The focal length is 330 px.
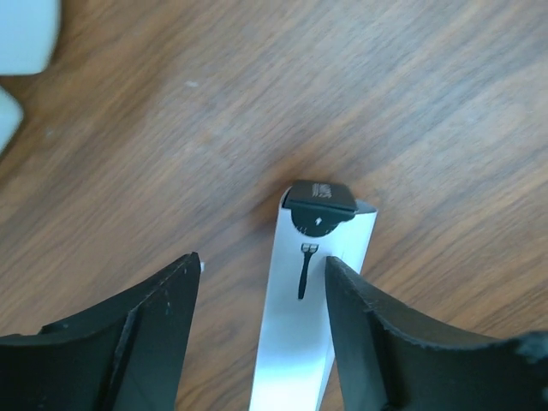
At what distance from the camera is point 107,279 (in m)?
0.221

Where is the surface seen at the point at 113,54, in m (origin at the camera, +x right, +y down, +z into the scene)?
(-0.092, -0.085, 0.183)

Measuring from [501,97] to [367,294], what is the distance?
0.140 metres

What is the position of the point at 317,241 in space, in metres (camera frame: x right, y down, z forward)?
(0.016, 0.014, 0.140)

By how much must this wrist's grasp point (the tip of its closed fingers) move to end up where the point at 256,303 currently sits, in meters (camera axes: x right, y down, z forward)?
(-0.007, 0.037, 0.066)

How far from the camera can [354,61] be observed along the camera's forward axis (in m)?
0.172

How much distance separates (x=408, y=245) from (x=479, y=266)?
1.72 inches

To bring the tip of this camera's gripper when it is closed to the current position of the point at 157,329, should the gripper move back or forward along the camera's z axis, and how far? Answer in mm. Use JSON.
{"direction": "back", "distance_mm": 52}

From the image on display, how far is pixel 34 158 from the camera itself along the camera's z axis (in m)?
0.204

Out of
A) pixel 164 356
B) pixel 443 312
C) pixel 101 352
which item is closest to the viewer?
pixel 101 352

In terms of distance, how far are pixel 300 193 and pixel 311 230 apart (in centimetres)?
2.1

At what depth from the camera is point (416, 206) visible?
18.8cm

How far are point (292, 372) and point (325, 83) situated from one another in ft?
0.479

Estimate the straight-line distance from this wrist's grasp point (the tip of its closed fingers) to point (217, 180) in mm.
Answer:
69

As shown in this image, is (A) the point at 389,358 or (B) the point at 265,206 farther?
(B) the point at 265,206

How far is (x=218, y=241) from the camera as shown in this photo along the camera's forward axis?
20.6cm

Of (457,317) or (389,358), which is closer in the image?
(389,358)

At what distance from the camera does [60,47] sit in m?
0.184

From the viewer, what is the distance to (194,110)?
0.186 meters

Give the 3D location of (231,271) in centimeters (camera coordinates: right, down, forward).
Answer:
(-3.0, 3.9, 21.0)

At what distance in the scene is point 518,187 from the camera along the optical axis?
18.0 centimetres

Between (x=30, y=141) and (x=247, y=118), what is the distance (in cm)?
13.6

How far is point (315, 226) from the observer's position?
5.46 inches

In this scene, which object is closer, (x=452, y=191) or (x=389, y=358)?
(x=389, y=358)

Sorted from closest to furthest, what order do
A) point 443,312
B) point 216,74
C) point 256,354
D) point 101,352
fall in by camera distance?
point 101,352 < point 216,74 < point 443,312 < point 256,354

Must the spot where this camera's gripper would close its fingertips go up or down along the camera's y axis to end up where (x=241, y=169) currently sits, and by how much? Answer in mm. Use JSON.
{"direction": "up", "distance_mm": 46}

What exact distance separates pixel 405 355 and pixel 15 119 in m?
0.221
